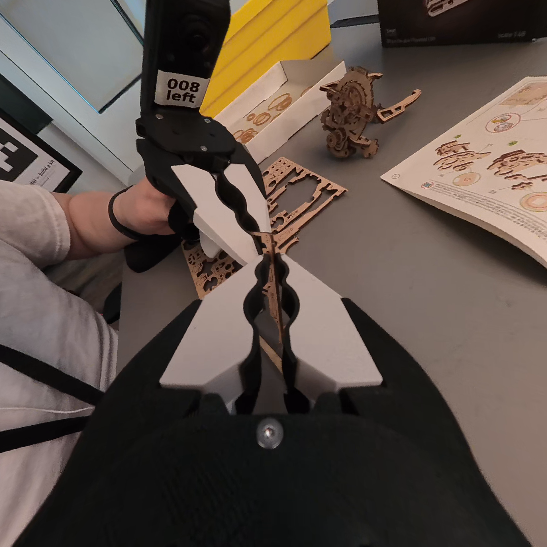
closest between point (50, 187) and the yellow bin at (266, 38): the yellow bin at (266, 38)
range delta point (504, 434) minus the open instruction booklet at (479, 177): -5.4cm
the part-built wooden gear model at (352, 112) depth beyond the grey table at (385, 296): 4.4cm
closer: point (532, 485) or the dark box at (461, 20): point (532, 485)
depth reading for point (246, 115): 44.4cm
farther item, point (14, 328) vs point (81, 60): point (81, 60)
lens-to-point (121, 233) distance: 31.9cm
